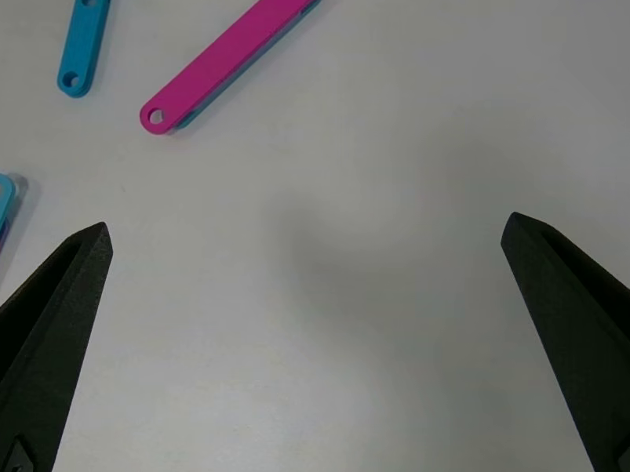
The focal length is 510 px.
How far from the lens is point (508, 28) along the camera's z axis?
28.5 cm

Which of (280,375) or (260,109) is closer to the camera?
(280,375)

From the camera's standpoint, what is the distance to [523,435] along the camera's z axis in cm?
24.8

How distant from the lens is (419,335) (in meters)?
0.258

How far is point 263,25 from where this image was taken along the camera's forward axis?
277 millimetres

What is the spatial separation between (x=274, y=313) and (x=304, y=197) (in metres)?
0.063

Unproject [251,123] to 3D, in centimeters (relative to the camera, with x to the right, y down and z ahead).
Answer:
(-3.6, -6.2, 28.3)

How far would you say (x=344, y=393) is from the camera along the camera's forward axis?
254 millimetres

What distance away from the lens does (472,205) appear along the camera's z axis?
269 mm

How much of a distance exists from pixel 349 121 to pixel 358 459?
17.4 cm

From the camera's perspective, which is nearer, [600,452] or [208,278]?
[600,452]

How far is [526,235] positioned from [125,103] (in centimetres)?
24.3

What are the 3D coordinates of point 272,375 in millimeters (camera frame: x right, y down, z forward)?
(-22, 71, 257)

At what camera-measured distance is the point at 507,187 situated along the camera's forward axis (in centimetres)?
27.0

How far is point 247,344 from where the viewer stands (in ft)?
0.855

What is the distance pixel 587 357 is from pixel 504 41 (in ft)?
0.756

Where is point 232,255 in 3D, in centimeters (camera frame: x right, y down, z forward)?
(-4.4, 1.0, 27.0)

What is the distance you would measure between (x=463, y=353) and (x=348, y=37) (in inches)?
7.05

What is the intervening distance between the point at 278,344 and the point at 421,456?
0.287ft

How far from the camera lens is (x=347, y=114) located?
0.922ft

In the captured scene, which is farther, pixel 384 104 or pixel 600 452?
pixel 384 104
